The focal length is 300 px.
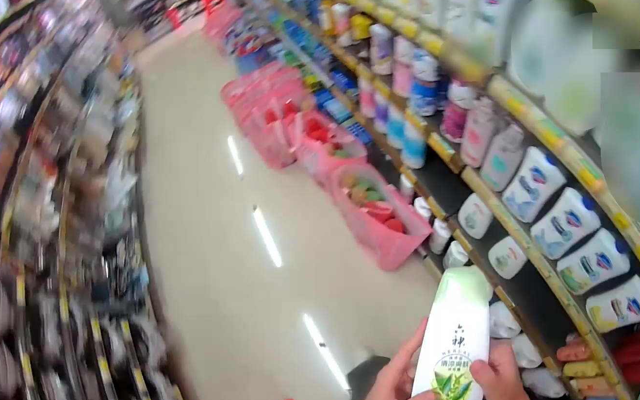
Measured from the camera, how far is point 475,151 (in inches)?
25.67

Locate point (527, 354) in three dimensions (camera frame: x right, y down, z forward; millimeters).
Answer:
(701, 531, 737)

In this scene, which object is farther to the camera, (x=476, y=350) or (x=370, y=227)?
(x=370, y=227)

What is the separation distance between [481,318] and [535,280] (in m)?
0.765

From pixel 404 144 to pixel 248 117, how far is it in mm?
991

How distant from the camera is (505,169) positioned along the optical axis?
0.580 meters

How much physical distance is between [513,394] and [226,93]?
79.19 inches

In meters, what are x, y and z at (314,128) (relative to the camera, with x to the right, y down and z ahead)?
(-0.034, -0.370, 1.522)

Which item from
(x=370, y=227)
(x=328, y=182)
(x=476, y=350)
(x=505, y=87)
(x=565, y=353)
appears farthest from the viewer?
(x=328, y=182)

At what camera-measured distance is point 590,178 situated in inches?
13.12

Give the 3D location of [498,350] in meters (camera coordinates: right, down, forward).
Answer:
(0.173, 0.150, 0.228)

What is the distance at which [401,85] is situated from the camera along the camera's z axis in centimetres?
85.3

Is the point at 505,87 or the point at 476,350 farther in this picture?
the point at 505,87

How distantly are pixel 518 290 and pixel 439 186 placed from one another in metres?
0.458

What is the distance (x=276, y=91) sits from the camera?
171.2cm

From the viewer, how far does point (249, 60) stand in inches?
83.67

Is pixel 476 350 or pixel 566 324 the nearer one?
pixel 476 350

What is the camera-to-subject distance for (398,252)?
4.095ft

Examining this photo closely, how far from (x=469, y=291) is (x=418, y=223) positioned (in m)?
0.973

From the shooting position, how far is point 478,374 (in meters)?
0.202

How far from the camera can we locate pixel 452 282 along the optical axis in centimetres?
23.5

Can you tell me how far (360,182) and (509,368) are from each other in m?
1.092

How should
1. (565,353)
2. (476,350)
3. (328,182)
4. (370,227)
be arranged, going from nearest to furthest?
(476,350), (565,353), (370,227), (328,182)
